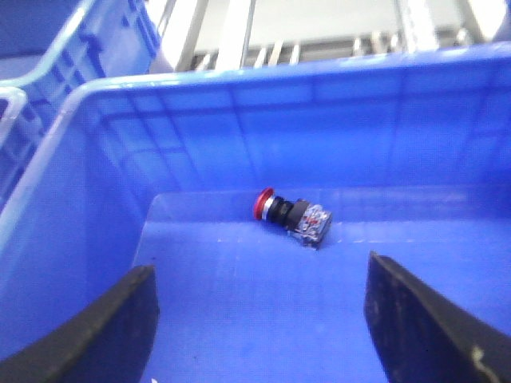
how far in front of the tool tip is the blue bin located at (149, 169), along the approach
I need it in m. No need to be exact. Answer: 0.31 m.
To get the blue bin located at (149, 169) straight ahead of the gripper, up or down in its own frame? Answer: Down.
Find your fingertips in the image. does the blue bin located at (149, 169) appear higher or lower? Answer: Higher.
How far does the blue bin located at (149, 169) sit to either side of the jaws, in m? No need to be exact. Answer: Left: 0.12 m.
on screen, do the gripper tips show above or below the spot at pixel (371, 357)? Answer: Above.
